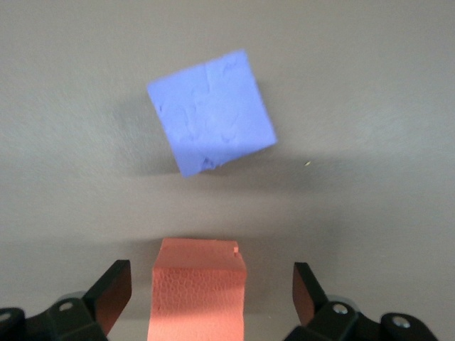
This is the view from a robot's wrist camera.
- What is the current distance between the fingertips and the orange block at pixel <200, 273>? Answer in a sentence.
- The Euclidean distance from the gripper fingertips to the orange block at pixel <200, 273> is 0.8cm.
